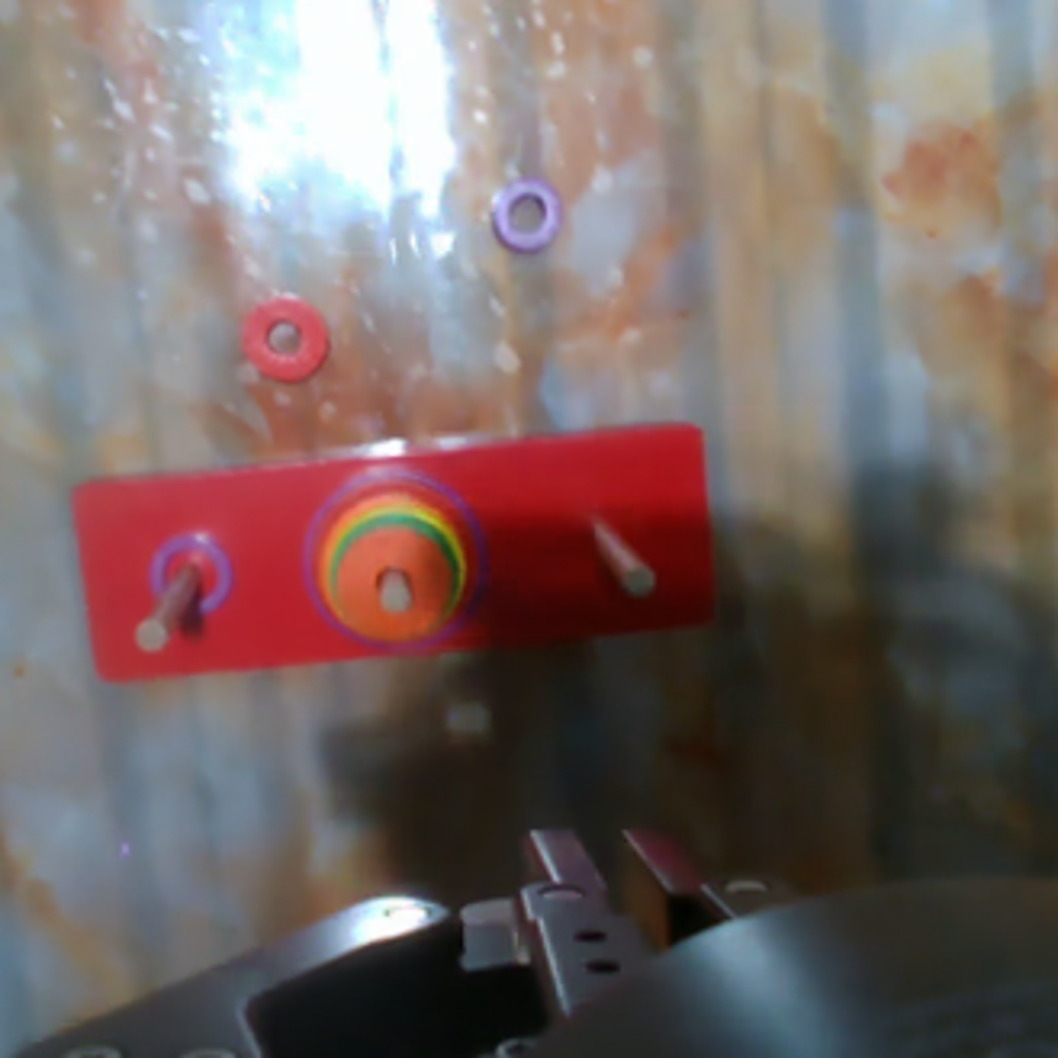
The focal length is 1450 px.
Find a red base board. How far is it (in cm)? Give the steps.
Location: (619, 474)
Endpoints: (83, 580), (708, 524)
Apparent span = sqrt((708 - 83)**2 + (580 - 524)**2) = 628 px
Physical span ~ 18.0 cm
Distance from the camera = focal length * physical span / apparent span = 1450 * 18.0 / 628 = 41.6 cm
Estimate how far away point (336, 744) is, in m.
0.434
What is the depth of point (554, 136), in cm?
40.3
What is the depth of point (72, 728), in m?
0.435
